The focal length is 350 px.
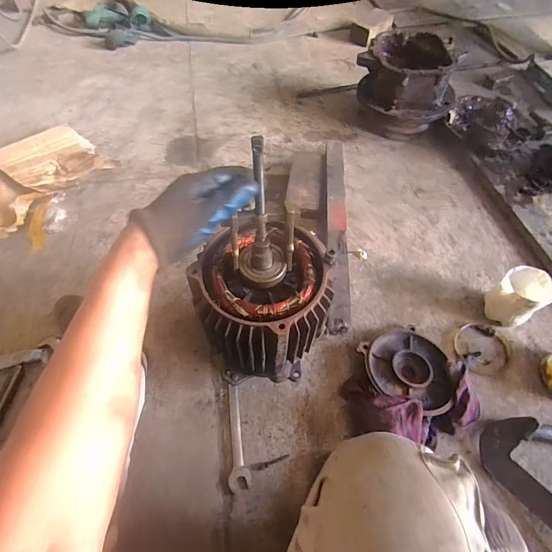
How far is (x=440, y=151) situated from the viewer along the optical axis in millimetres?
1137

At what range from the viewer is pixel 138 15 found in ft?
4.809

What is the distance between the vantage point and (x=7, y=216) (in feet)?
2.942

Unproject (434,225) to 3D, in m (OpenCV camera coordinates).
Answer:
(0.434, -0.139, 0.960)

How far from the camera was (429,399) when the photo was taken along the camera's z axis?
2.200 ft

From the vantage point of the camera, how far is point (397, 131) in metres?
1.123

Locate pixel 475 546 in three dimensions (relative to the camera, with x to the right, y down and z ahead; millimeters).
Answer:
(139, 188, 244)

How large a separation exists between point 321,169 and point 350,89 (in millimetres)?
442

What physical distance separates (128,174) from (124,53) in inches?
27.74

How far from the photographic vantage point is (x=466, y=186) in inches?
40.72

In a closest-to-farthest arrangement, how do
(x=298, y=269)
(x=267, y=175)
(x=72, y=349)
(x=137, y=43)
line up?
(x=72, y=349)
(x=298, y=269)
(x=267, y=175)
(x=137, y=43)

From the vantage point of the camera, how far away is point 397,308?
829 mm

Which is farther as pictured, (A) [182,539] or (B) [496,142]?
(B) [496,142]

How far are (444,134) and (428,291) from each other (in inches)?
23.53

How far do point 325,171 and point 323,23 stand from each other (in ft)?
3.406

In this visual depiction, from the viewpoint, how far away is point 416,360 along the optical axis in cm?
70.9

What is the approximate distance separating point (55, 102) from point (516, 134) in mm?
1545

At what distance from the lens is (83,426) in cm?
25.3

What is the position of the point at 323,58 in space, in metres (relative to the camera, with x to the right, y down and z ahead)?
(0.191, -0.873, 1.405)

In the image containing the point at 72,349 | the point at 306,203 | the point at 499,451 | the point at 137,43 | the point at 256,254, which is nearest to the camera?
the point at 72,349

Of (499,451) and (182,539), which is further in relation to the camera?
(499,451)

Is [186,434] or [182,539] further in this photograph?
[186,434]

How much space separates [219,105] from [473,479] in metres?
1.268
